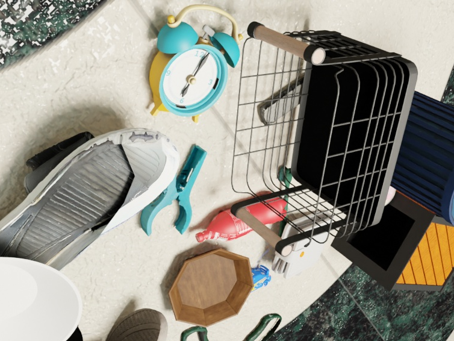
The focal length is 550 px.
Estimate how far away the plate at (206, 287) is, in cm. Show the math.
Edges: (169, 289), (252, 288)
Actual span ≈ 11.9 cm
Span in pixels = sqrt((252 - 169)^2 + (289 - 288)^2) = 83 px
Distance from the camera = focal length * actual span / span in pixels = 550 * 11.9 / 83 = 78.9 cm
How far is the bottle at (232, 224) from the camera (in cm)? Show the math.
Edges: (196, 234), (286, 212)
Actual span ≈ 12.8 cm
Span in pixels = sqrt((286 - 196)^2 + (234 - 212)^2) = 93 px
Distance from the camera = focal length * actual span / span in pixels = 550 * 12.8 / 93 = 75.7 cm
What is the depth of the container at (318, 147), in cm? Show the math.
Edges: (281, 33), (281, 254)
Actual span ≈ 25.8 cm
Span in pixels = 254 - 33 = 221 px
Distance from the camera = focal length * actual span / span in pixels = 550 * 25.8 / 221 = 64.2 cm
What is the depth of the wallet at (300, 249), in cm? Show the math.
Edges: (321, 212), (285, 278)
Actual span ≈ 11.9 cm
Span in pixels = sqrt((321 - 285)^2 + (278 - 212)^2) = 75 px
Distance from the camera = focal length * actual span / span in pixels = 550 * 11.9 / 75 = 87.3 cm
